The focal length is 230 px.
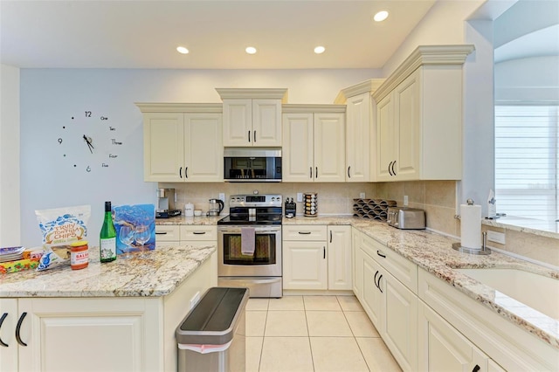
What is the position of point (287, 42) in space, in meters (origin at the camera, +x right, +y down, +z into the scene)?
(0.10, -1.67, 2.64)

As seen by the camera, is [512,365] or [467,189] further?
[467,189]

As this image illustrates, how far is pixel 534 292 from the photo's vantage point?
116 centimetres

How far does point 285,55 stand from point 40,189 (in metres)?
3.89

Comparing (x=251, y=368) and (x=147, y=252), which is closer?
(x=147, y=252)

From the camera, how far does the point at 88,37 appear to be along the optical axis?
101 inches

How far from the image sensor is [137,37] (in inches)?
101

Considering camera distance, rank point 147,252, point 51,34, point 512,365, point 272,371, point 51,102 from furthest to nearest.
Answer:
point 51,102 → point 51,34 → point 272,371 → point 147,252 → point 512,365

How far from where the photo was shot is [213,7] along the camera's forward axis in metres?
2.12

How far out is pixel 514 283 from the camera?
1238 mm

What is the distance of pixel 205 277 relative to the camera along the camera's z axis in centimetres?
140

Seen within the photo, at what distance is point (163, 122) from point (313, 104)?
196cm

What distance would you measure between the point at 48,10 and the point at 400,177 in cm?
369

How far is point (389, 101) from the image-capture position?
7.58ft

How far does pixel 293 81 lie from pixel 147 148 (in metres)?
2.20

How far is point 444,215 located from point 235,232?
6.82 ft

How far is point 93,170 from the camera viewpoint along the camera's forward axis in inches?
129

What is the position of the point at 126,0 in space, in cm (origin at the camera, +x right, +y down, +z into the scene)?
(-138, -167, 204)

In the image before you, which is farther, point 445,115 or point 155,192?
point 155,192

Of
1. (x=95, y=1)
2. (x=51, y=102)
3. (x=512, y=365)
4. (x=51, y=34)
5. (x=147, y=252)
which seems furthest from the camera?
(x=51, y=102)

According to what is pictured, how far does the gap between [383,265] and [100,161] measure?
12.6 feet

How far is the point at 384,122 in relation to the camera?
2.44 m

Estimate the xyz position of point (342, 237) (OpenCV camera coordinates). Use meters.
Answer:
(0.75, 0.61, 2.70)
